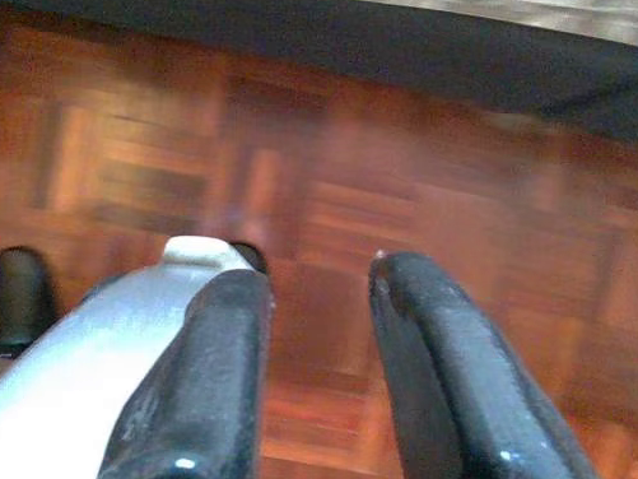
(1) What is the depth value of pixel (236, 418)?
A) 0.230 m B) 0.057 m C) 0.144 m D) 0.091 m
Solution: B
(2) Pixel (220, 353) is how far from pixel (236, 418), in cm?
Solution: 0.9 cm
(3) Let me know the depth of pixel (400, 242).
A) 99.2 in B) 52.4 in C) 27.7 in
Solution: C
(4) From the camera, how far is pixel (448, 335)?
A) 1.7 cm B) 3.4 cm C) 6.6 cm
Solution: C
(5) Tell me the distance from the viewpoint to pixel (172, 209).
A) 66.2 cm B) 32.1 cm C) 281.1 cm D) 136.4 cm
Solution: A
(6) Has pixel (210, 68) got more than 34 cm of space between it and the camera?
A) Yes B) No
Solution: A
